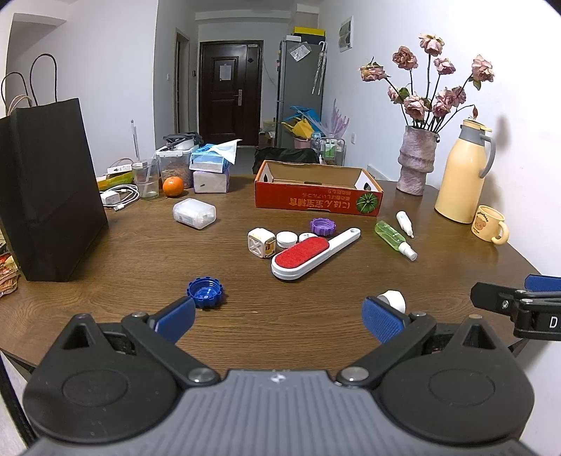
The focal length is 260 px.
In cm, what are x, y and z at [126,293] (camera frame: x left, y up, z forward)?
(25.2, -9.7, 37.4)

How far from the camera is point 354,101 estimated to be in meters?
2.00

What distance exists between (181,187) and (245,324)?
0.51 metres

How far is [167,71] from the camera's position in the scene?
265.6 centimetres

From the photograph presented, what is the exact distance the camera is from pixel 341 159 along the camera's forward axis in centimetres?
234.4

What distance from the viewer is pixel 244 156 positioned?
4143mm

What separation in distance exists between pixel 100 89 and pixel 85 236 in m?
2.88

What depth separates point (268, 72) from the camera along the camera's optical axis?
4189 mm

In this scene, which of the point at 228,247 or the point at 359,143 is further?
the point at 359,143

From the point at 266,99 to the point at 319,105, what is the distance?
72.38 inches

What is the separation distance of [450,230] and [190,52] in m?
4.52

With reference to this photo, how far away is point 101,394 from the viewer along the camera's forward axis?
0.139ft

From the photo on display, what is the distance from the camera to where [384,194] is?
826 millimetres

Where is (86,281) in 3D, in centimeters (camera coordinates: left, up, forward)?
(35.3, -8.6, 38.1)

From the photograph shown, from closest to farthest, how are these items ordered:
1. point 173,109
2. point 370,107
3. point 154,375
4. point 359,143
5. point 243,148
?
point 154,375, point 370,107, point 359,143, point 173,109, point 243,148

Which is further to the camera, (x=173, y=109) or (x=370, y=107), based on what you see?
(x=173, y=109)

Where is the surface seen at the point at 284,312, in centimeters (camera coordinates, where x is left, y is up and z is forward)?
(-0.7, -11.3, 37.0)

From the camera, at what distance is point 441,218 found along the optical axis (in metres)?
0.70

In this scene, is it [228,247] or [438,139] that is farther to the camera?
[438,139]

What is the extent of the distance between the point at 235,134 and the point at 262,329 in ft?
16.13

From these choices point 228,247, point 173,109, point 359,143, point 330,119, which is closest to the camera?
point 228,247

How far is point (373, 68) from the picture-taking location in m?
0.58

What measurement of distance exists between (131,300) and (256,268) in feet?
0.73
